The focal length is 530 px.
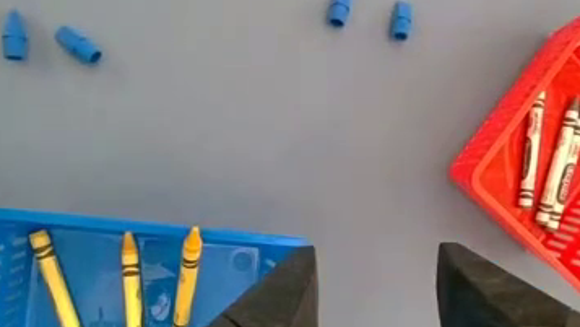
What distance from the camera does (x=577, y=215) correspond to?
1.108 feet

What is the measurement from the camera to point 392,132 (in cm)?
32.5

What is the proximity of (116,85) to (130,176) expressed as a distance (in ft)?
0.162

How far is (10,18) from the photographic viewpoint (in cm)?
27.6

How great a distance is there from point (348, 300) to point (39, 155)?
19.2cm

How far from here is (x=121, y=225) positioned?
0.786 feet

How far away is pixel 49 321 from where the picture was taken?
0.286 meters

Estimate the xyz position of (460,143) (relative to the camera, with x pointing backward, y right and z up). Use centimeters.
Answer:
(-33.5, 11.1, 1.3)

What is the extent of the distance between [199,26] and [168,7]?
19mm

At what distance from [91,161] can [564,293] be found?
1.046ft

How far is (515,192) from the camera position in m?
0.339

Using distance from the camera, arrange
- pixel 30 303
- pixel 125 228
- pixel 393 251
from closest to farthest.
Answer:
pixel 125 228, pixel 30 303, pixel 393 251

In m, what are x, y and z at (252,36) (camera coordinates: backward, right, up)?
(-0.307, -0.021, 0.072)

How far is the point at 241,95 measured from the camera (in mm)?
306

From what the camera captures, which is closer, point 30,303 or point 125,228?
point 125,228

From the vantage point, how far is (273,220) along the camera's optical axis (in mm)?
311

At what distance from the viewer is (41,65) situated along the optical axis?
0.285 meters

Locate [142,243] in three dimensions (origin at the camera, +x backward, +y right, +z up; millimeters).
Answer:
(-295, -81, -44)

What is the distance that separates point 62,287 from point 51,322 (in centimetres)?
2.4

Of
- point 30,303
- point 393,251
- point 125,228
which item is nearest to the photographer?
point 125,228

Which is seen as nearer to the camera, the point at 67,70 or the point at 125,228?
the point at 125,228

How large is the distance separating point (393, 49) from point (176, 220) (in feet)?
0.543
